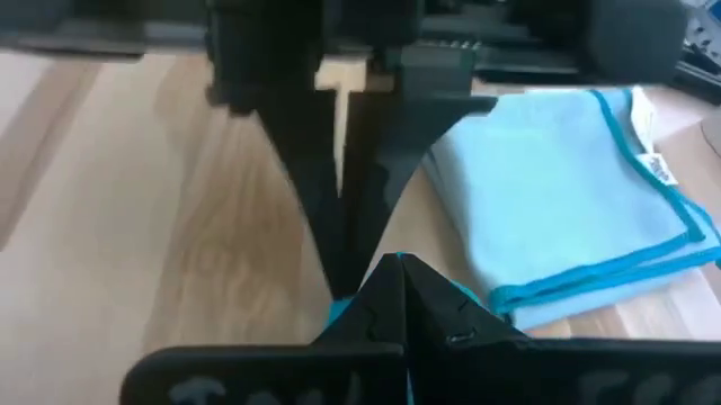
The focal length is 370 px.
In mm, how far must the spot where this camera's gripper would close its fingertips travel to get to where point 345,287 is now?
28

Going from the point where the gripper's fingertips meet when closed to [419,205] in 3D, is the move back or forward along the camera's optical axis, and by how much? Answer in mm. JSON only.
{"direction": "forward", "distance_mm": 72}

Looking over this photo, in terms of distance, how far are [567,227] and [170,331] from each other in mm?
191

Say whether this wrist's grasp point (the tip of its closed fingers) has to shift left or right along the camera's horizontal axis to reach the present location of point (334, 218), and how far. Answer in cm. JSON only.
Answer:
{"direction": "left", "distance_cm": 2.0}

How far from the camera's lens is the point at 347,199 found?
0.119m

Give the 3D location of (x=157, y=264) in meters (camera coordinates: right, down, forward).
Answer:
(-0.070, 0.021, 0.124)

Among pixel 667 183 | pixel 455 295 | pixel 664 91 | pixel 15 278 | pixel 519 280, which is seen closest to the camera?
pixel 455 295

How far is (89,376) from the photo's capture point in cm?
10.2

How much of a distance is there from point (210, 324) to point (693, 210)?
27.0 centimetres

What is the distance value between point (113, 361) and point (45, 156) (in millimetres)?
77

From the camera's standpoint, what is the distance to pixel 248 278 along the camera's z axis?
0.434 feet

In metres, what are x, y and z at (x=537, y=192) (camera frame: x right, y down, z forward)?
(0.097, -0.006, 0.201)

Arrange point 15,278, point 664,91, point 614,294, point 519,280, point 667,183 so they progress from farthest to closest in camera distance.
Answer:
point 664,91, point 667,183, point 614,294, point 519,280, point 15,278

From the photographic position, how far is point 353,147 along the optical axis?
116 millimetres

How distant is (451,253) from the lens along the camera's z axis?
0.172m

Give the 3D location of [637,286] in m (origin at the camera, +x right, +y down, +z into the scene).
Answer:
(0.149, 0.045, 0.197)

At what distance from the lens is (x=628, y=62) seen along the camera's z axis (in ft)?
0.342

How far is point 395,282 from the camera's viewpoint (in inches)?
3.28

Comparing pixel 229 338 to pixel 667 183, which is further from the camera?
pixel 667 183

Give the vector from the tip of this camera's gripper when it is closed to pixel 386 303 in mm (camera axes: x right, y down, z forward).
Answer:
(-6, 1, -36)

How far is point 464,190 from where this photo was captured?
0.181m

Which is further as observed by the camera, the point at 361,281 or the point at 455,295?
the point at 361,281

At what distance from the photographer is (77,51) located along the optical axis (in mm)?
80

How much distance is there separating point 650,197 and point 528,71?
0.164 metres

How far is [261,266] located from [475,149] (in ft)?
0.425

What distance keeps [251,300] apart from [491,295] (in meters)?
0.100

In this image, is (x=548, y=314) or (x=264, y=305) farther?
(x=548, y=314)
